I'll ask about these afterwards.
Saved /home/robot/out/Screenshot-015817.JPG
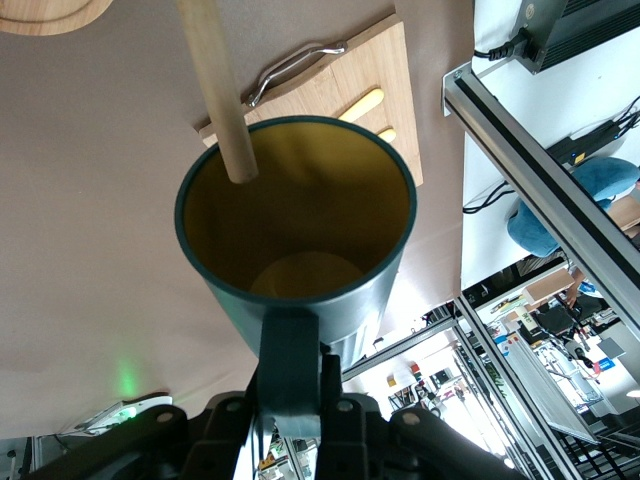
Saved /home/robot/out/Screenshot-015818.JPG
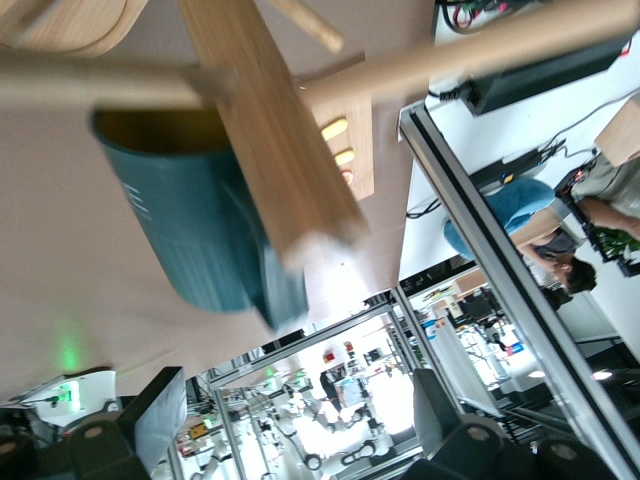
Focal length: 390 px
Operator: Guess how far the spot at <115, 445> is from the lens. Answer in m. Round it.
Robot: 0.10 m
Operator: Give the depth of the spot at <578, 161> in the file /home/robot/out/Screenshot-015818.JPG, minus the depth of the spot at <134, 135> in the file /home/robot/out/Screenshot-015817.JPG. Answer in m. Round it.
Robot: 0.84 m
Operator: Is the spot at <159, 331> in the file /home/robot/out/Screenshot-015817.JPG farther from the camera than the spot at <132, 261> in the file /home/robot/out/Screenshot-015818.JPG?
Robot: Yes
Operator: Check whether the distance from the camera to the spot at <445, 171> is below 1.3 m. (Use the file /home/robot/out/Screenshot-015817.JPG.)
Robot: Yes
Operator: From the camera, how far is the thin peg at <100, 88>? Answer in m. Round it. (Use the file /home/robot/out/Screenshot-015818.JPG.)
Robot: 0.08 m
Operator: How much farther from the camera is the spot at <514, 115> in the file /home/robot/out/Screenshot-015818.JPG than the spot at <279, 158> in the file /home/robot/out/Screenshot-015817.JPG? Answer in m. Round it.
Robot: 0.60 m
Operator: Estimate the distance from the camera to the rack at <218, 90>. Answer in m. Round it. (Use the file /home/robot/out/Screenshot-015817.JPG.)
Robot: 0.11 m
